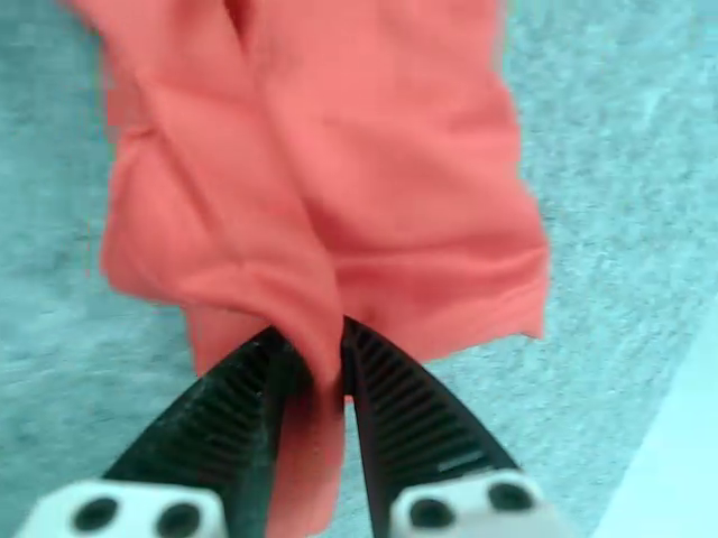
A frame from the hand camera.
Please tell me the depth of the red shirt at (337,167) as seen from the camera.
138 mm.

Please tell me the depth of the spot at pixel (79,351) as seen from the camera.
152 mm.

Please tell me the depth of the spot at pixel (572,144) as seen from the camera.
208 mm.

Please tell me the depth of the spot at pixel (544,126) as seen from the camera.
197 mm.

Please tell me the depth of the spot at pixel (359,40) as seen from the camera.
133 mm.

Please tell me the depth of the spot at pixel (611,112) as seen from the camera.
211 mm.

